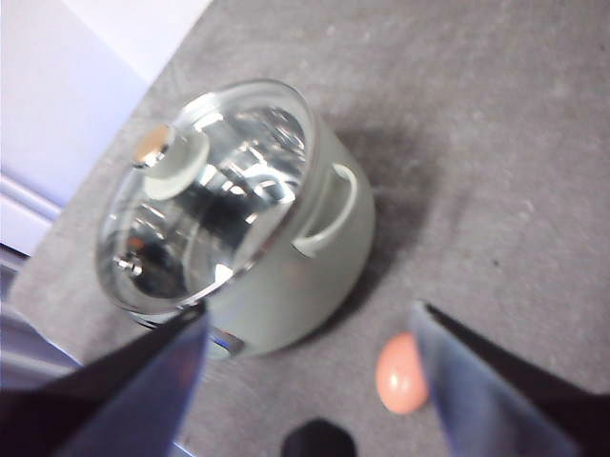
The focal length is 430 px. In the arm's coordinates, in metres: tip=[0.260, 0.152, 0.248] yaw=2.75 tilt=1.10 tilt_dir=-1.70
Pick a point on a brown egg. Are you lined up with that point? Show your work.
Brown egg: pixel (401, 381)
Going straight down, the gripper lands at: (463, 454)
Offset right in the picture ~ -0.028 m
Offset up in the picture ~ 0.044 m
Picture right, in the arm's axes = (cos(yaw), sin(yaw)) = (cos(2.75), sin(2.75)) = (-0.924, 0.382)
Picture up, in the arm's axes = (-sin(yaw), cos(yaw)) = (-0.382, -0.924)
Move = offset right * picture right + offset up * picture up = -0.028 * (-0.924, 0.382) + 0.044 * (-0.382, -0.924) = (0.009, -0.051) m
Target = tip + move = (0.260, 0.152) + (0.009, -0.051) = (0.269, 0.101) m
Distance to move = sqrt(0.009**2 + (-0.051)**2) = 0.052 m
Lined up (within 0.02 m)? 0.052 >= 0.02, so no
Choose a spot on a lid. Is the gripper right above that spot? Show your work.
Lid: pixel (214, 178)
Going straight down, the gripper lands at: (463, 454)
Offset right in the picture ~ -0.192 m
Offset up in the picture ~ 0.272 m
Picture right, in the arm's axes = (cos(yaw), sin(yaw)) = (cos(2.75), sin(2.75)) = (-0.924, 0.382)
Picture up, in the arm's axes = (-sin(yaw), cos(yaw)) = (-0.382, -0.924)
Move = offset right * picture right + offset up * picture up = -0.192 * (-0.924, 0.382) + 0.272 * (-0.382, -0.924) = (0.074, -0.325) m
Target = tip + move = (0.260, 0.152) + (0.074, -0.325) = (0.334, -0.173) m
Distance to move = sqrt(0.074**2 + (-0.325)**2) = 0.333 m
Lined up (within 0.02 m)? 0.333 >= 0.02, so no
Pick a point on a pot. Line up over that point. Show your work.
Pot: pixel (240, 209)
Going straight down, the gripper lands at: (463, 454)
Offset right in the picture ~ -0.187 m
Offset up in the picture ~ 0.259 m
Picture right, in the arm's axes = (cos(yaw), sin(yaw)) = (cos(2.75), sin(2.75)) = (-0.924, 0.382)
Picture up, in the arm's axes = (-sin(yaw), cos(yaw)) = (-0.382, -0.924)
Move = offset right * picture right + offset up * picture up = -0.187 * (-0.924, 0.382) + 0.259 * (-0.382, -0.924) = (0.074, -0.311) m
Target = tip + move = (0.260, 0.152) + (0.074, -0.311) = (0.334, -0.159) m
Distance to move = sqrt(0.074**2 + (-0.311)**2) = 0.320 m
Lined up already (within 0.02 m)? 0.320 >= 0.02, so no
